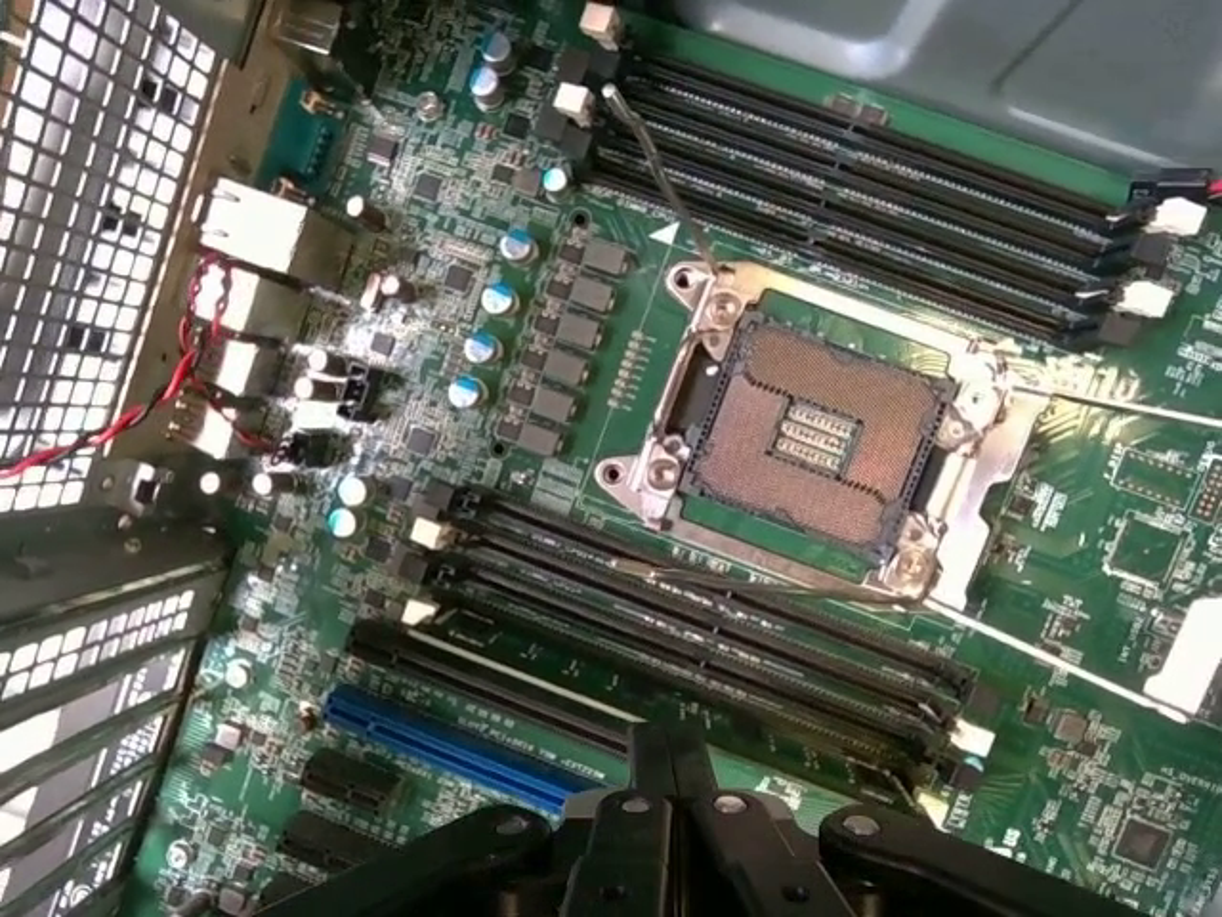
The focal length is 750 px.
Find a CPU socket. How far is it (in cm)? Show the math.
Position in the image: (871, 457)
Edge pixels: (668, 382), (982, 497)
Size in pixels = √((982 − 668)² + (497 − 382)²) = 334 px
Real size ≈ 8.5 cm
Depth = focal length × real size / size in pixels = 750 × 8.5 / 334 = 19.1 cm
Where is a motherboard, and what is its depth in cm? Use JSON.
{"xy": [850, 497], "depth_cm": 20.1}
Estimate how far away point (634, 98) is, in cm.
19.9
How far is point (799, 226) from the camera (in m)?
0.196
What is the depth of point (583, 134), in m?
0.185
